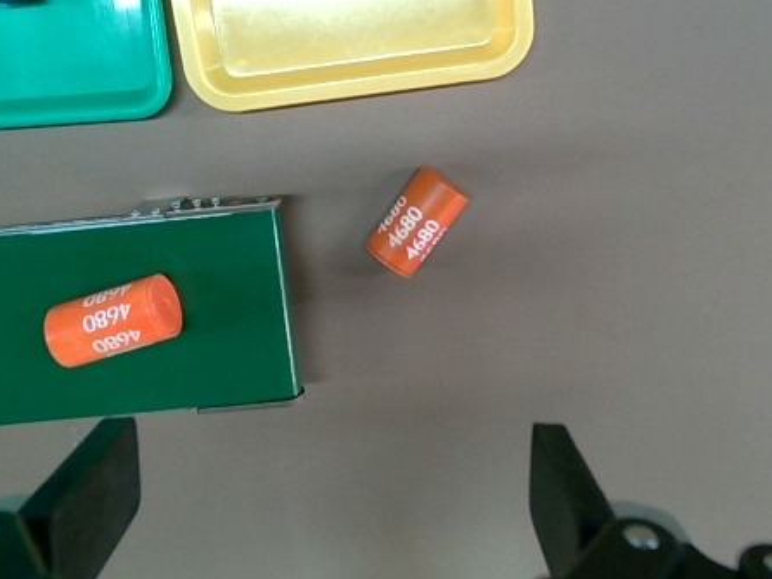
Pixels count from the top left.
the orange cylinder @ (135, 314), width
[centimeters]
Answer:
Somewhere near 4.6 cm.
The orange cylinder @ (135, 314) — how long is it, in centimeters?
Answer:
I'd say 9.6 cm.
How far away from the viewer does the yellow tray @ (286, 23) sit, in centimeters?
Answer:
Approximately 52.4 cm.
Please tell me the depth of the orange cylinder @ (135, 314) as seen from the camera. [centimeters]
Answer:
Approximately 47.3 cm.
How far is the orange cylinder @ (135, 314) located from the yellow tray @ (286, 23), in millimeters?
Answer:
Roughly 245 mm.
